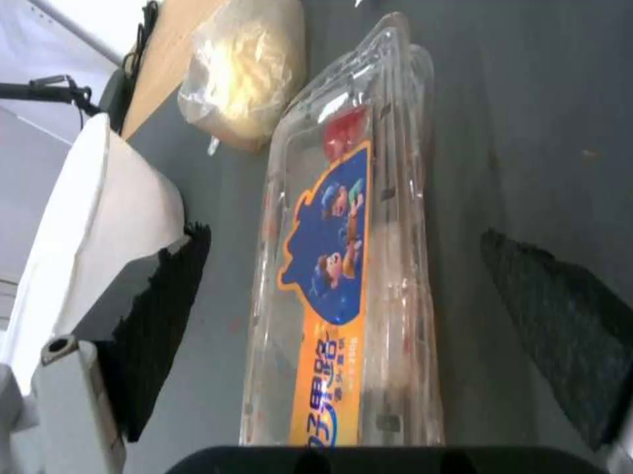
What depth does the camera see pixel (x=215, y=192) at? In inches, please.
12.1in.

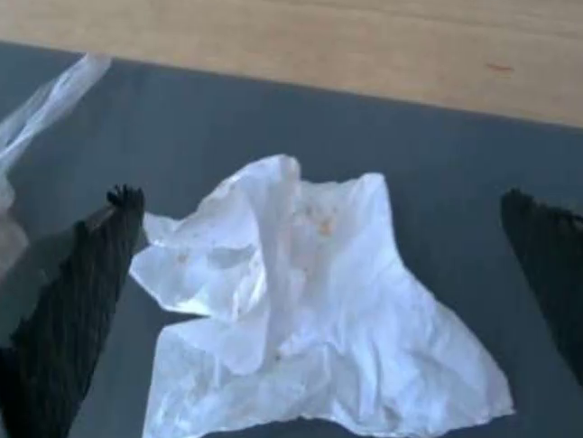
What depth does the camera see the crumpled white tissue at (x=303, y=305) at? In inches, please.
5.2in.

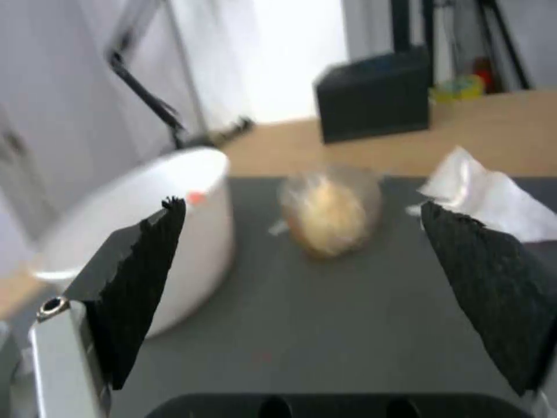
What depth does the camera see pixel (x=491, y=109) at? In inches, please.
19.4in.

